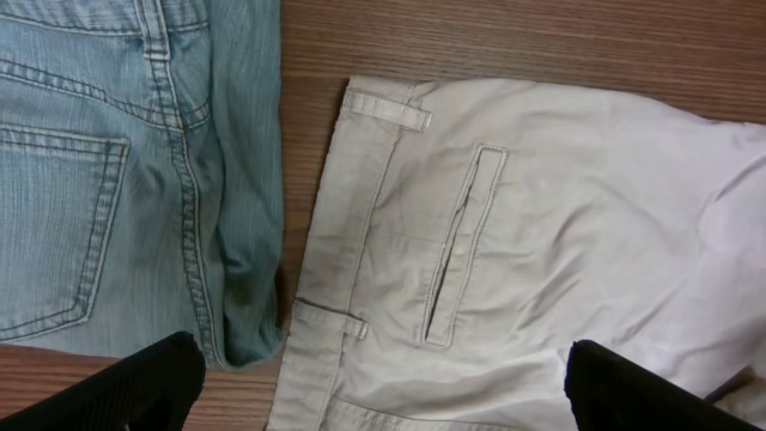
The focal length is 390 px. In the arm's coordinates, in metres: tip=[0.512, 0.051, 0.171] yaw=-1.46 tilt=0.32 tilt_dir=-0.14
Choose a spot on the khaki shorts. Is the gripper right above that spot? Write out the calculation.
Khaki shorts: at (541, 210)
Spot straight below the gripper: (362, 229)
Error right in the picture ~ 0.127 m
Error up in the picture ~ 0.013 m
Picture right, in the arm's axes = (cos(yaw), sin(yaw)) = (cos(-1.46), sin(-1.46)) = (0.111, -0.994)
Picture up, in the arm's axes = (-sin(yaw), cos(yaw)) = (0.994, 0.111)
Move = error right * picture right + error up * picture up = 0.127 * (0.111, -0.994) + 0.013 * (0.994, 0.111) = (0.027, -0.125) m
New position = tip + move = (0.512, 0.051) + (0.027, -0.125) = (0.539, -0.074) m
Length of the move = sqrt(0.027**2 + (-0.125)**2) = 0.128 m
Lined up (within 0.02 m)? 0.128 >= 0.02, so no
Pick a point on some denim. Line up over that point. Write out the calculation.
Denim: at (141, 163)
Spot straight below the gripper: (362, 229)
Error right in the picture ~ -0.128 m
Error up in the picture ~ 0.044 m
Picture right, in the arm's axes = (cos(yaw), sin(yaw)) = (cos(-1.46), sin(-1.46)) = (0.111, -0.994)
Picture up, in the arm's axes = (-sin(yaw), cos(yaw)) = (0.994, 0.111)
Move = error right * picture right + error up * picture up = -0.128 * (0.111, -0.994) + 0.044 * (0.994, 0.111) = (0.030, 0.132) m
New position = tip + move = (0.512, 0.051) + (0.030, 0.132) = (0.542, 0.183) m
Length of the move = sqrt(0.030**2 + 0.132**2) = 0.135 m
Already lined up (within 0.02 m)? 0.135 >= 0.02, so no
